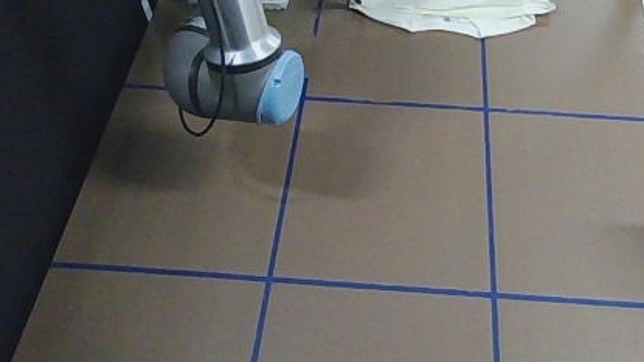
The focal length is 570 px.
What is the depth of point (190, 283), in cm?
101.3
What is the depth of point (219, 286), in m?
1.010
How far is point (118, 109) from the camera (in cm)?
123.8
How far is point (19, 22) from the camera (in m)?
0.955
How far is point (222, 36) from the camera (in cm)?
80.0
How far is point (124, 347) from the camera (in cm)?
95.2
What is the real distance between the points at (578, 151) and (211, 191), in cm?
74.0
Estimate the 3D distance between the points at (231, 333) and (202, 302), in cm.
7.8
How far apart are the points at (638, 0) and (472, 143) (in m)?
0.613
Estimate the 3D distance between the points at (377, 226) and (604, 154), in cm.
48.8
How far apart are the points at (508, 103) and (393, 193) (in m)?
0.336
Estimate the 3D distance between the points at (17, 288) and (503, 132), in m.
0.958
